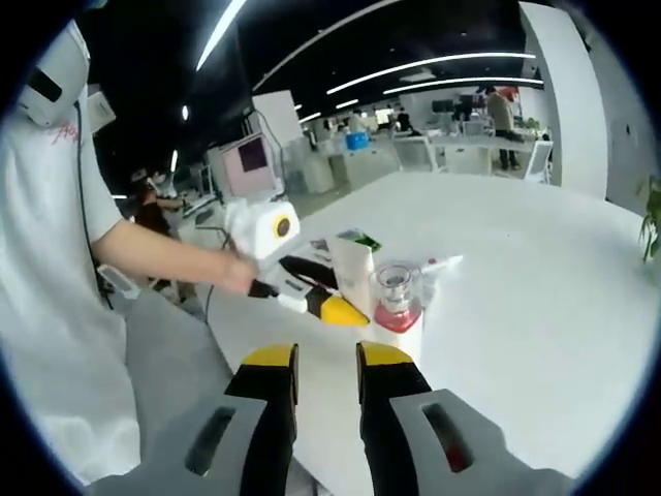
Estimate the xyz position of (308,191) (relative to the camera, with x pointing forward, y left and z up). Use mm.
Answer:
(4425, 387, 1187)

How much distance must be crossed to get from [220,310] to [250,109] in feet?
1.853

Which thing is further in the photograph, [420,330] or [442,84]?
[442,84]

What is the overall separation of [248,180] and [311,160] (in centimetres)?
324.6

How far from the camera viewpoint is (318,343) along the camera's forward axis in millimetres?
328

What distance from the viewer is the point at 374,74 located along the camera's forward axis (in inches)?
163.60

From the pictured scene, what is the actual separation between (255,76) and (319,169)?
240.6 cm

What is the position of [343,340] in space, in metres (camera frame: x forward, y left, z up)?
(0.322, -0.026, -0.143)

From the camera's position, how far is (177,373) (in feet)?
0.830

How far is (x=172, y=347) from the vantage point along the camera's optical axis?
29.1 cm

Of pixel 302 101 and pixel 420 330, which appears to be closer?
pixel 420 330

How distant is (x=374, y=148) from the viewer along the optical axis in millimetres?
2755

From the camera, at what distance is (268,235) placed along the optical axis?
235 mm

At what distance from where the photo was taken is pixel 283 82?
387.5 cm

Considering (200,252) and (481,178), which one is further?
(481,178)

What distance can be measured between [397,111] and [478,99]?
8.350 ft

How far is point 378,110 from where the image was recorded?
5.124m

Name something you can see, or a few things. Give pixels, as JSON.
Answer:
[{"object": "green packet", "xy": [357, 240]}]
